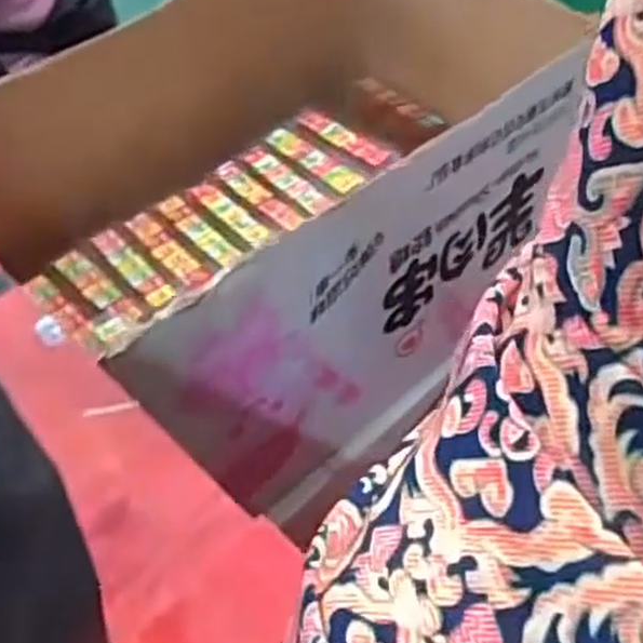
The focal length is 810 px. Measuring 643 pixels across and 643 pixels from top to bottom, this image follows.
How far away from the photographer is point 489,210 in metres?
0.728

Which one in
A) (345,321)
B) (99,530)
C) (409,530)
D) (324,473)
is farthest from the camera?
(324,473)

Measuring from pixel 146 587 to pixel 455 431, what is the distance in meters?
0.255

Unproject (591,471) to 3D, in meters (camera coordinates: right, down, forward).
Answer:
(0.040, 0.022, 0.120)

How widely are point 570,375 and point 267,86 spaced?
0.875 meters

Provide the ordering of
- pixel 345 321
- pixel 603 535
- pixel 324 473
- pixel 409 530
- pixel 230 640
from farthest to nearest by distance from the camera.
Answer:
pixel 324 473
pixel 345 321
pixel 230 640
pixel 409 530
pixel 603 535

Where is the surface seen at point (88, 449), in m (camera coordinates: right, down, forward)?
(-0.114, 0.062, 0.399)

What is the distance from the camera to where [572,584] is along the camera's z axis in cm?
11.6

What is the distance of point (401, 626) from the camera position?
0.429ft

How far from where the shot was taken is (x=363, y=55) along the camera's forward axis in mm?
923

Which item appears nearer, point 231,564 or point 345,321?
point 231,564

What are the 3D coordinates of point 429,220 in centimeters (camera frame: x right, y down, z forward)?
(8.9, -8.3, 66.8)

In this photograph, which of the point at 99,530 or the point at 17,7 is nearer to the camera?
the point at 99,530

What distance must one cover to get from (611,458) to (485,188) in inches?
23.89

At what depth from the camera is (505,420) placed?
0.129 metres

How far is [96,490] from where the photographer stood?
38.4 cm

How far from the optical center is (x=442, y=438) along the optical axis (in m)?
0.139

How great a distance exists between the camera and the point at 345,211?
1.935ft

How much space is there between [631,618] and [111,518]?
30.0 centimetres

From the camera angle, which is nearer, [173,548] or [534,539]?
[534,539]

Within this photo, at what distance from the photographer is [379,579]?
0.449 ft

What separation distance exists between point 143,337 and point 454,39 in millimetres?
536
